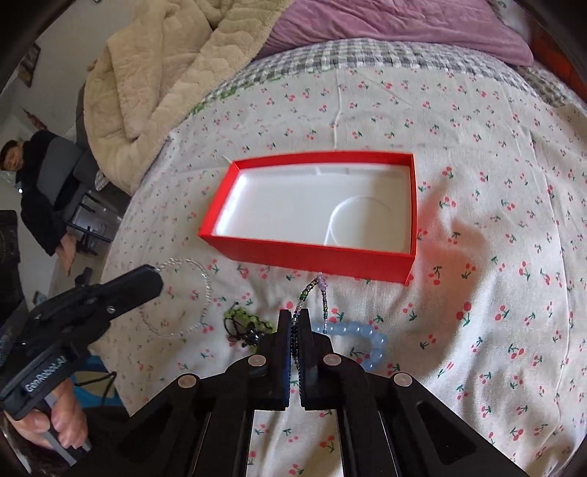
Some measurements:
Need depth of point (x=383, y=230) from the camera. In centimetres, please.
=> approximately 15.6 cm
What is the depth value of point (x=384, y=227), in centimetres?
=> approximately 15.7 cm
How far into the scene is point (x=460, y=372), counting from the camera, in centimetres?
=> approximately 12.1 cm
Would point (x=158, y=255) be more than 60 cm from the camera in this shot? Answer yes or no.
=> no
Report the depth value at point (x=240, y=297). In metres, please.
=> approximately 0.217 m
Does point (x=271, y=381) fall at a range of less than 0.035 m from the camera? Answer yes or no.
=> no
